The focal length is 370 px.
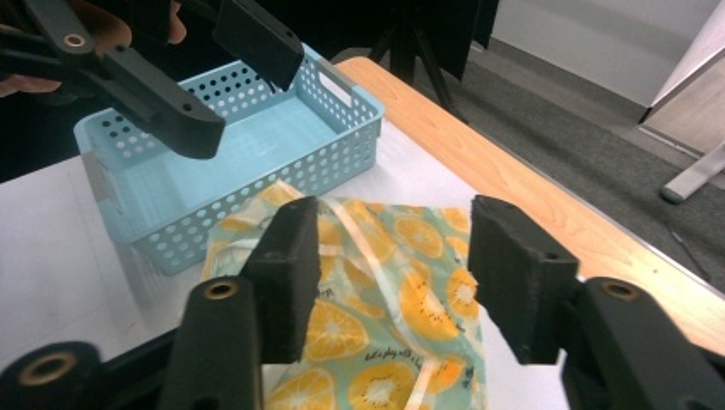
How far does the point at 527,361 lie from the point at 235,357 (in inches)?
2.35

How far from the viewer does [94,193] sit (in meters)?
0.35

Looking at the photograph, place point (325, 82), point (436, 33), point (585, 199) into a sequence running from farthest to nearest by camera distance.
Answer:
point (436, 33), point (585, 199), point (325, 82)

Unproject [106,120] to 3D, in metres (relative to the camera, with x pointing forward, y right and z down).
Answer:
(0.433, -0.300, -0.099)

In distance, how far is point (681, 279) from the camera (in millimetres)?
381

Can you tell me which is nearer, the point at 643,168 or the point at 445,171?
the point at 445,171

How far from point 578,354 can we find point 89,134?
504 millimetres

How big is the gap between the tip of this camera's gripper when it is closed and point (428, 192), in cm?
33.6

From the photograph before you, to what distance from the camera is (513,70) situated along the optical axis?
66.89 inches

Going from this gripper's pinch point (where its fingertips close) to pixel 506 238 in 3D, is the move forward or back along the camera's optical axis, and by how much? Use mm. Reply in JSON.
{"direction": "back", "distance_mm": 30}

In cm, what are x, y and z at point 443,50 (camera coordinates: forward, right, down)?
(149.7, 33.0, -62.3)

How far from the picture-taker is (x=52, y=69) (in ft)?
0.37

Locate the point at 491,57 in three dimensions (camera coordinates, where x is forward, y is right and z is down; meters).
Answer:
(1.775, 0.622, -0.707)

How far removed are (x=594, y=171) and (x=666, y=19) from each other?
1.761ft

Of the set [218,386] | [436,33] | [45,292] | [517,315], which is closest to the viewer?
[218,386]

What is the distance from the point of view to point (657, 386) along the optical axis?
0.05 metres

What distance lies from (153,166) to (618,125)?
1617mm

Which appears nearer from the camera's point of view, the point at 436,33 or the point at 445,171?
the point at 445,171

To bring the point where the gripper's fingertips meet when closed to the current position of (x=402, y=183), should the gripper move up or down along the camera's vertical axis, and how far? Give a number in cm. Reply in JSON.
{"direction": "up", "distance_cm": 3.2}

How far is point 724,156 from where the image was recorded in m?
1.23

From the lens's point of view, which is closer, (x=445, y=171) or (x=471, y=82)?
(x=445, y=171)

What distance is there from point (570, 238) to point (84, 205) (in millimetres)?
571

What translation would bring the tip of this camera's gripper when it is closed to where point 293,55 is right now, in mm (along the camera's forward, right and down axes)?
(47, -38, -71)

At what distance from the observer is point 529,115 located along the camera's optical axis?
4.936 feet

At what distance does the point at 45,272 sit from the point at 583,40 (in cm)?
176.3

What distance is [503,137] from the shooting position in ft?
4.70

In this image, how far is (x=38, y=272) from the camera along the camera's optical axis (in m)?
0.39
